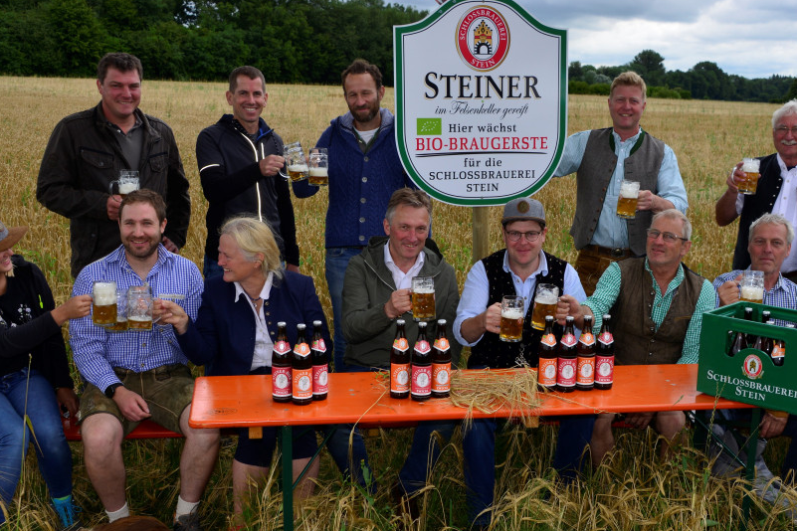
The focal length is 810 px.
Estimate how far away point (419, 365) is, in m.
3.863
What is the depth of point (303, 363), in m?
3.756
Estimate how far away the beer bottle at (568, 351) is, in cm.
406.2
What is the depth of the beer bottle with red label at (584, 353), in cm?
406.2
